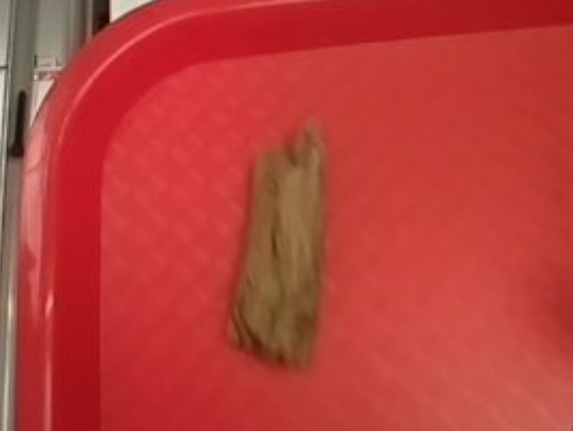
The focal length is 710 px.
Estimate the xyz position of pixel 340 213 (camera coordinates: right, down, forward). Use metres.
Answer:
(0.017, -0.001, 0.220)

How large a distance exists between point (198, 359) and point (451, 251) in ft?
0.27

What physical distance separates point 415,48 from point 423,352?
10.1cm

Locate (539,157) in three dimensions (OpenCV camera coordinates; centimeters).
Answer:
(7.9, -1.8, 22.5)

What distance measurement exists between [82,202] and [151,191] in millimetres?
22

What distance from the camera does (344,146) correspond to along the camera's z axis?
8.97 inches

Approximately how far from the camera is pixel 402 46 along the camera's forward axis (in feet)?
0.79

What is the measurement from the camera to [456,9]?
0.23 m

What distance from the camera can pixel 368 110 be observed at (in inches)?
9.12

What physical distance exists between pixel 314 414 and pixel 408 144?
8.9 centimetres

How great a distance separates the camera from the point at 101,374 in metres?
0.21

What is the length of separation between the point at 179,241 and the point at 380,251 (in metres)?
0.06

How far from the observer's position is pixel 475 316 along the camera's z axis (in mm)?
209

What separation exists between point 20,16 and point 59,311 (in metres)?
0.13

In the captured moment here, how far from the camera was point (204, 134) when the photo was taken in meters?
0.23

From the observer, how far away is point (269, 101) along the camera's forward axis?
23.4cm

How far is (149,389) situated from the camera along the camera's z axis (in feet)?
0.67

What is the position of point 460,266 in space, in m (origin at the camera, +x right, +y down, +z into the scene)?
(0.052, 0.015, 0.214)
